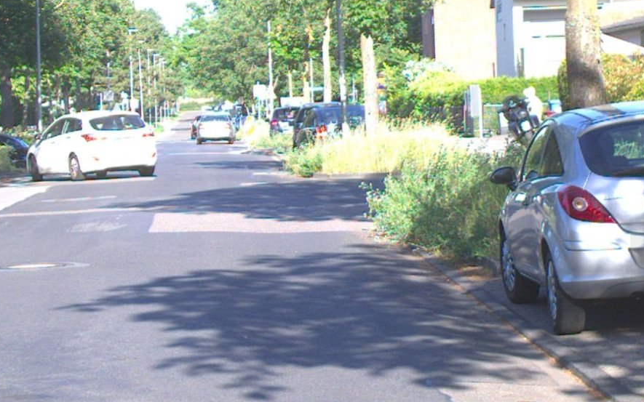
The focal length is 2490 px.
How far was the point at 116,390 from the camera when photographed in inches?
524

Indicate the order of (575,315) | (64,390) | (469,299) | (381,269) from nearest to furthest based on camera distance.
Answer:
1. (64,390)
2. (575,315)
3. (469,299)
4. (381,269)

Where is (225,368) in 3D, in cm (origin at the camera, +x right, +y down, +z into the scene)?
(-55, 95, 1414)

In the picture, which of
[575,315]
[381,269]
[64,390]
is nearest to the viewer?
[64,390]

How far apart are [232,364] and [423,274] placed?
26.2ft

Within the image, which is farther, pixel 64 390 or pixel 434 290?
pixel 434 290

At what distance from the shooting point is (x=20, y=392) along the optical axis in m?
13.4

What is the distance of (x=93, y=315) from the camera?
58.1ft

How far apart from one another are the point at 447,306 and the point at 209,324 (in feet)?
9.12

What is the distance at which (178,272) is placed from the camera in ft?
73.5

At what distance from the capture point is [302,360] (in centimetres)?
1498

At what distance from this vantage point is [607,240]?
52.7 feet

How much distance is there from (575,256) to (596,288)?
0.86 feet

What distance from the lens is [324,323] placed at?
17.5m

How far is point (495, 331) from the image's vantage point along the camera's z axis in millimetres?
17206

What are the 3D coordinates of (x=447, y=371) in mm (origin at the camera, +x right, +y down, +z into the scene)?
(723, 981, 14448)

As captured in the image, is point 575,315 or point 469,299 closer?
point 575,315

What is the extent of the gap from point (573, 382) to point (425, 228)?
12.4 metres

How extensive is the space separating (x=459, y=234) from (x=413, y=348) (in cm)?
697

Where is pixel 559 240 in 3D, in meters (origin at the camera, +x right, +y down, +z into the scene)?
(1.63, 0.27, 17.14)

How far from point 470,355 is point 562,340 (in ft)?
4.73

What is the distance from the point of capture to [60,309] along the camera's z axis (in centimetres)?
1844
